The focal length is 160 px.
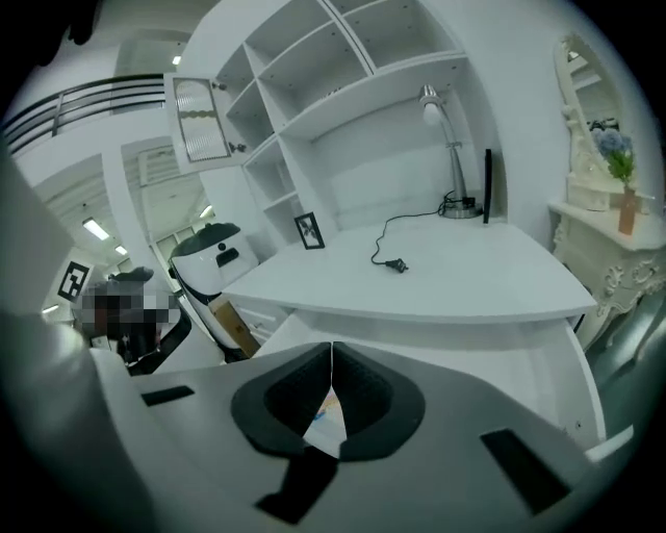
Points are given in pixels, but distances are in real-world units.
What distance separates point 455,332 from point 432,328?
49 mm

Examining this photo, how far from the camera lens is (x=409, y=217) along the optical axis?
0.627m

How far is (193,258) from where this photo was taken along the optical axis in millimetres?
758

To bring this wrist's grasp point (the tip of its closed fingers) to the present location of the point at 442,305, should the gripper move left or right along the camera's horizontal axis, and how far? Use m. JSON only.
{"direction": "right", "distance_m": 0.164}

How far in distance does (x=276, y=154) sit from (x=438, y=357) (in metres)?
0.956

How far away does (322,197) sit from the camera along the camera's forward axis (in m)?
0.712

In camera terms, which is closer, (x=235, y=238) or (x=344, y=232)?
(x=344, y=232)

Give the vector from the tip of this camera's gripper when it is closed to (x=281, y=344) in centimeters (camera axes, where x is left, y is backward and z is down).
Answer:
(10.7, -21.4, 12.3)

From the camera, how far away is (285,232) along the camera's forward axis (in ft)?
2.815

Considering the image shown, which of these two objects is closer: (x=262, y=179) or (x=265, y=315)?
(x=265, y=315)

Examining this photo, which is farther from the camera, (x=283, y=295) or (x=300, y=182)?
(x=300, y=182)

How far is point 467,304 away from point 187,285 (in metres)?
1.299

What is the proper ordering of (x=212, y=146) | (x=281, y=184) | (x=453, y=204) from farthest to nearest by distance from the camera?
1. (x=281, y=184)
2. (x=212, y=146)
3. (x=453, y=204)

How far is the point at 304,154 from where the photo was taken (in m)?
0.617

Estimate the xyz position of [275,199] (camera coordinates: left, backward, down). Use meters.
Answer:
(0.316, -0.804, -0.366)

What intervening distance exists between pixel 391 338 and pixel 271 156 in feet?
2.903

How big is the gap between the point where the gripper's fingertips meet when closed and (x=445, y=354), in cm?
27.4

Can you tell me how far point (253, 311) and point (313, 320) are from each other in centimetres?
24.2

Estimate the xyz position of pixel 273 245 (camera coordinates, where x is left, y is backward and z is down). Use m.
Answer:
(0.482, -1.226, -0.164)

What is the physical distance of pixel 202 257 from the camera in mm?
785

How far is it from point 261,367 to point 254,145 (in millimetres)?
1014

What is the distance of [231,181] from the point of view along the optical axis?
1.118 m

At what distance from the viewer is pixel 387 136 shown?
20.98 inches

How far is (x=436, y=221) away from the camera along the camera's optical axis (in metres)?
0.482

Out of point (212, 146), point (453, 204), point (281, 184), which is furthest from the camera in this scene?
point (281, 184)

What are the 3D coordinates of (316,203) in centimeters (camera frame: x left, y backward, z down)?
(7.0, -67.7, -27.8)

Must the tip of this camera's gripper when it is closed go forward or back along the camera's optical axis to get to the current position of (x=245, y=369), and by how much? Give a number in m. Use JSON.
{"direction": "back", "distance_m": 0.043}
